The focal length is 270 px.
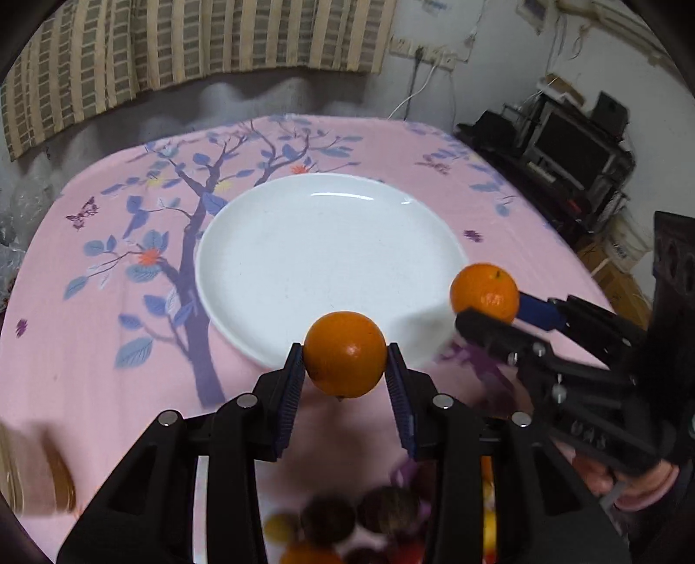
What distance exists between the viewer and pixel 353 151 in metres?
0.424

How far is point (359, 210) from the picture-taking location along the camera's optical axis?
31.1cm

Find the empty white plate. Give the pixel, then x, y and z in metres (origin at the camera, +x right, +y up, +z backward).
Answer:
(304,252), at (-0.039, 0.033, -0.263)

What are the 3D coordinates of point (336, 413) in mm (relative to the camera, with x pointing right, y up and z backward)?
(-5, -92, -177)

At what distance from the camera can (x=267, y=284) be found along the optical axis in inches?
9.13

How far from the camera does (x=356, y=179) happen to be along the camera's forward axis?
12.35 inches

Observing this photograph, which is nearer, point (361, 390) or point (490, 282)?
point (361, 390)

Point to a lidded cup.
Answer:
(31,473)

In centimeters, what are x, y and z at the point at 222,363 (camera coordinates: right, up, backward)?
(-9.2, -5.9, -18.2)

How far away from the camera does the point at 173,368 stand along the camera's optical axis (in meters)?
0.173

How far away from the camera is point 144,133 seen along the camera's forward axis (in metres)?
0.612

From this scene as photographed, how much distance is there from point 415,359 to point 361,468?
0.089 meters

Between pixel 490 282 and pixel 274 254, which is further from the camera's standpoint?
pixel 274 254

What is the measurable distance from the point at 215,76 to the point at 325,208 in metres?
0.765

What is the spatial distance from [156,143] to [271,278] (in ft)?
1.400

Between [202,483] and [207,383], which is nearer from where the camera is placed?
[202,483]

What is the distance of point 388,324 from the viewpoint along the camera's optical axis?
22.5cm

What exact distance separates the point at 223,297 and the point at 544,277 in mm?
391

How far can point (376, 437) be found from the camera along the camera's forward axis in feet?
0.553
